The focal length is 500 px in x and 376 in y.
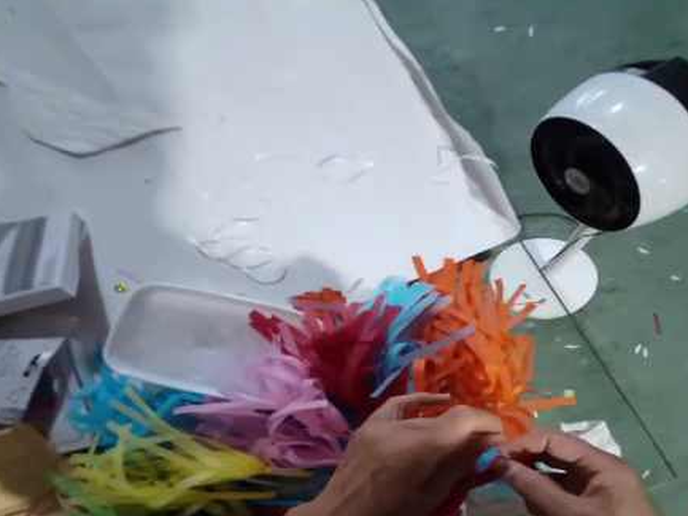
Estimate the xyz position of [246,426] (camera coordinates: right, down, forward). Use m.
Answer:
(-0.096, 0.206, 0.450)

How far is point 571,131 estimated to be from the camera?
0.709m

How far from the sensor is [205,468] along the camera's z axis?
40.3 centimetres

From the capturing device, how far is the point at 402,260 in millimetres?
567

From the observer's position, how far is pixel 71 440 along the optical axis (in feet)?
1.586

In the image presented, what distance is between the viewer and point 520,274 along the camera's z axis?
132.9cm

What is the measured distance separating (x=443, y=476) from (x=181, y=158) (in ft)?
1.759

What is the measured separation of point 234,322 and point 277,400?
13.2 centimetres

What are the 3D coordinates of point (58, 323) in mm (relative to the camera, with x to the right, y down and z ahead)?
(-284, 89, 530)

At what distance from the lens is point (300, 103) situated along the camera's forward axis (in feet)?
2.174

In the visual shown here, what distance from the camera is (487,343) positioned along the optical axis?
0.484 meters

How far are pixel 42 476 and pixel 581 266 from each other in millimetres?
1260

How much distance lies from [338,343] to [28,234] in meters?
0.355

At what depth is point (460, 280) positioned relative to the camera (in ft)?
1.783

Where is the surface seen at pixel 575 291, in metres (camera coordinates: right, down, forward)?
(0.606, 0.105, 1.290)

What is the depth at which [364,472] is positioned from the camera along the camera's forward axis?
25.9 cm
